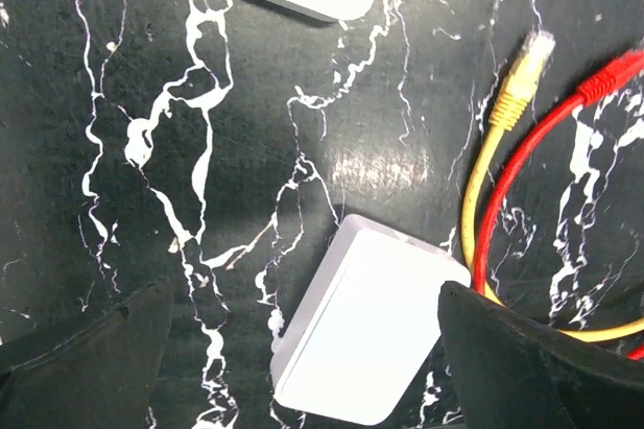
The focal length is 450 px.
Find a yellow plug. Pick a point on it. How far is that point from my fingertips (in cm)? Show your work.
Where the fingertips would meet: pixel (303, 290), depth: about 14.9 cm
Yellow plug: pixel (522, 79), depth: about 20.1 cm
Ahead = object depth - fingertip depth = 20.1 - 14.9 = 5.2 cm
Right of the fingertips: about 9.8 cm
Down from the fingertips: about -8.8 cm
Straight-line distance = sqrt(ahead^2 + right^2 + down^2) = sqrt(5.2^2 + 9.8^2 + (-8.8)^2) = 14.2 cm
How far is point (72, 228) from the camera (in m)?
0.198
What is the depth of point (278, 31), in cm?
18.4
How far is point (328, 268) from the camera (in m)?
0.218
